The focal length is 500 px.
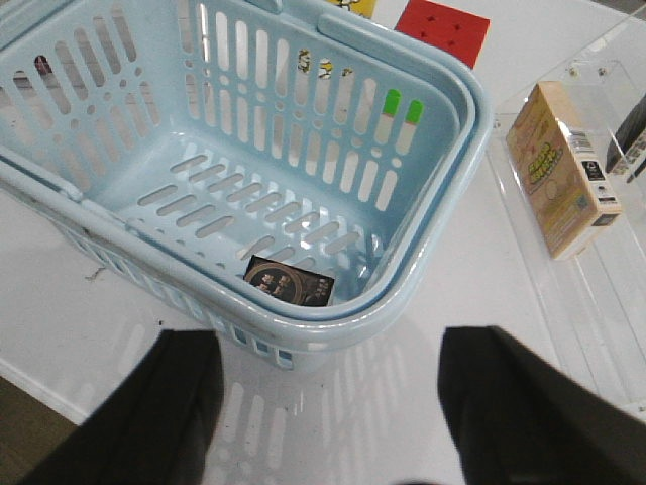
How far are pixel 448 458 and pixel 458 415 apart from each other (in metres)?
0.32

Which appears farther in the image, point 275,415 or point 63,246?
point 63,246

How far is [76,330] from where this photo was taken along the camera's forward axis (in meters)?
0.41

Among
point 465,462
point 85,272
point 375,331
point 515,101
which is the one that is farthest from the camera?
point 515,101

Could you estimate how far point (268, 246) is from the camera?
454mm

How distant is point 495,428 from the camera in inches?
3.22

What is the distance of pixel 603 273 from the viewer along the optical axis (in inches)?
18.86

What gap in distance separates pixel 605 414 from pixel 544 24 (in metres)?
0.72

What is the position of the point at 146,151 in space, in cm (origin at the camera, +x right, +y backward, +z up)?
(-17.0, -49.2, 7.8)

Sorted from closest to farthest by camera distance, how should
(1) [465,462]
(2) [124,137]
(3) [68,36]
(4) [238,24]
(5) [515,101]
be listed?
1. (1) [465,462]
2. (3) [68,36]
3. (4) [238,24]
4. (2) [124,137]
5. (5) [515,101]

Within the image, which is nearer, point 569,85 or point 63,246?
point 63,246

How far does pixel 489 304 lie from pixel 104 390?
0.33 meters

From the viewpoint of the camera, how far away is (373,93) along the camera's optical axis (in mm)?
380

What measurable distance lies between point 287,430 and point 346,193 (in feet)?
0.70

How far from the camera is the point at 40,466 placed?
0.237ft

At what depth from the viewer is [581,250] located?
0.46m

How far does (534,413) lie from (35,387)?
0.40m

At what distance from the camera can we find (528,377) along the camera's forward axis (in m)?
0.09

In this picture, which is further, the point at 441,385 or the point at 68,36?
the point at 68,36

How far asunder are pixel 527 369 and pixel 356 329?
0.14 meters

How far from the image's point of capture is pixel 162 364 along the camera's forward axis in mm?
98

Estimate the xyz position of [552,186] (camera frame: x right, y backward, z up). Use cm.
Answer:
(21.7, -46.6, 4.1)

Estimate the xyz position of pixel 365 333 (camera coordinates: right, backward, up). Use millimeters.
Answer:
(22, -236, -49)
